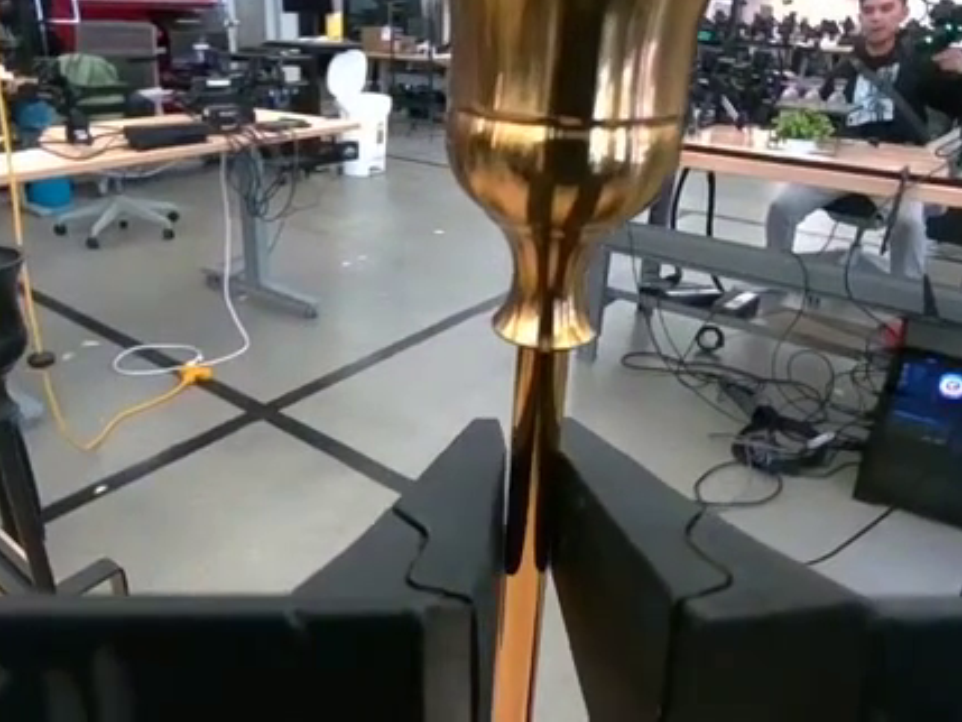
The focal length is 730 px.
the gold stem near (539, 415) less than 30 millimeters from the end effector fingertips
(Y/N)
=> Y
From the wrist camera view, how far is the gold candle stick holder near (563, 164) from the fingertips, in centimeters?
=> approximately 4.7 centimeters
